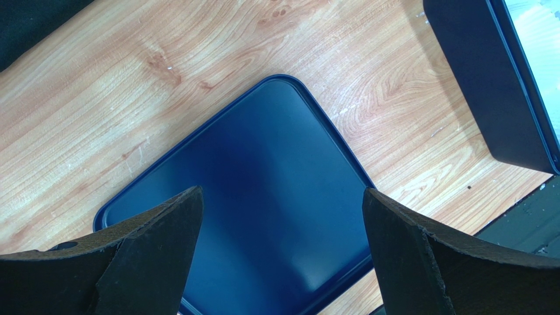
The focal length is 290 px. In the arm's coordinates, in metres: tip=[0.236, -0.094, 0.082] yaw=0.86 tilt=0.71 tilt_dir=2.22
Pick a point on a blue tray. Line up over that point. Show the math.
Blue tray: pixel (282, 257)
Going straight down, the gripper lands at: (266, 166)
Offset right in the image ≈ 0.014 m
Offset up in the image ≈ -0.080 m
Image right, in the arm's axes = (cos(yaw), sin(yaw)) = (cos(0.86), sin(0.86)) = (0.652, 0.758)
Image up, in the arm's axes = (-sin(yaw), cos(yaw)) = (-0.758, 0.652)
Move = offset right × image right + offset up × image up = 0.014 × (0.652, 0.758) + (-0.080) × (-0.758, 0.652) = (0.070, -0.042) m
Target = tip + move = (0.236, -0.094) + (0.070, -0.042) = (0.306, -0.136) m
Length of the move = √(0.070² + (-0.042)²) = 0.082 m
Lined up before moving (within 0.02 m)? 0.082 ≥ 0.02, so no
